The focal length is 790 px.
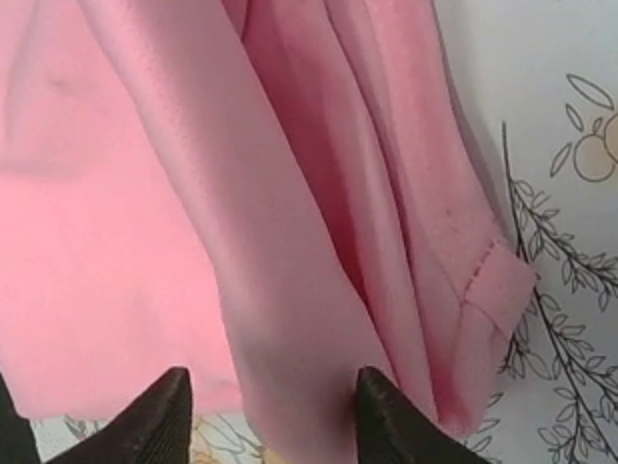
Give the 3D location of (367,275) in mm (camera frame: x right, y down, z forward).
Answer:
(12, 9, 169)

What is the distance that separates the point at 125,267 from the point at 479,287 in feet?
0.34

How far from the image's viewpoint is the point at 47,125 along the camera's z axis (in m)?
0.21

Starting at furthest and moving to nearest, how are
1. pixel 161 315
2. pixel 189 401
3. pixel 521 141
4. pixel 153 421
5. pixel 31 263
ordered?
pixel 31 263
pixel 161 315
pixel 521 141
pixel 189 401
pixel 153 421

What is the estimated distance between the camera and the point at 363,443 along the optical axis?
0.13 metres

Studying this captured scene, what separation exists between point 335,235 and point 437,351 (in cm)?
3.5

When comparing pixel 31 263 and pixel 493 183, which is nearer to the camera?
pixel 493 183

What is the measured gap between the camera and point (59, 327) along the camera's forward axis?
23.9 cm

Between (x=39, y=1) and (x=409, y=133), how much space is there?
10.5 cm

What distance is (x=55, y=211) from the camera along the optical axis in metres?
0.23

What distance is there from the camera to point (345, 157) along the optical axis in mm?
175

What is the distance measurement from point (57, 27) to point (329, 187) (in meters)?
0.08

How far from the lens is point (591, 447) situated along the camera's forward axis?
0.16 m

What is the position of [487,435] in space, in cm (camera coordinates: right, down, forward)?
(4.0, 4.6, 17.5)

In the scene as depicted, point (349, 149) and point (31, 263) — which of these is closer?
point (349, 149)

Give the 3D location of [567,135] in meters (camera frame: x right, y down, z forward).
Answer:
(0.049, -0.018, 0.152)

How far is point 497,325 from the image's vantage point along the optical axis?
0.16 m

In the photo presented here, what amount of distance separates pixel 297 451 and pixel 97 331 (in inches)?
3.97

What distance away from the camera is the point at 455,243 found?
161mm

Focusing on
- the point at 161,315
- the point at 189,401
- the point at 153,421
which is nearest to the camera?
the point at 153,421

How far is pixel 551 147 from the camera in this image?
6.08 inches

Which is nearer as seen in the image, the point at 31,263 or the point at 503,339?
the point at 503,339

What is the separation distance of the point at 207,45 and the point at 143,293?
0.325 feet
